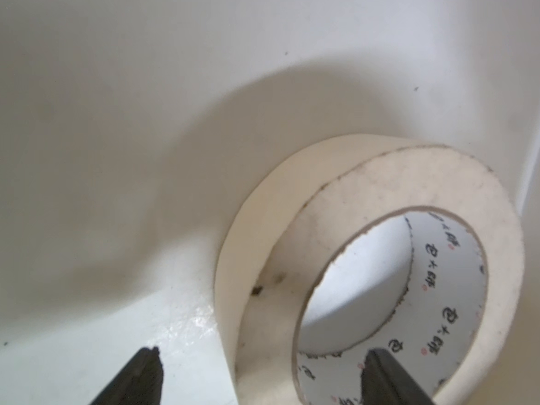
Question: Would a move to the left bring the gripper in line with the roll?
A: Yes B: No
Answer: B

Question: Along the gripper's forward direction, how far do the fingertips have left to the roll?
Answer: 0.015 m

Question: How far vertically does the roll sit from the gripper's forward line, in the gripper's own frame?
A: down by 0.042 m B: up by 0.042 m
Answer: B

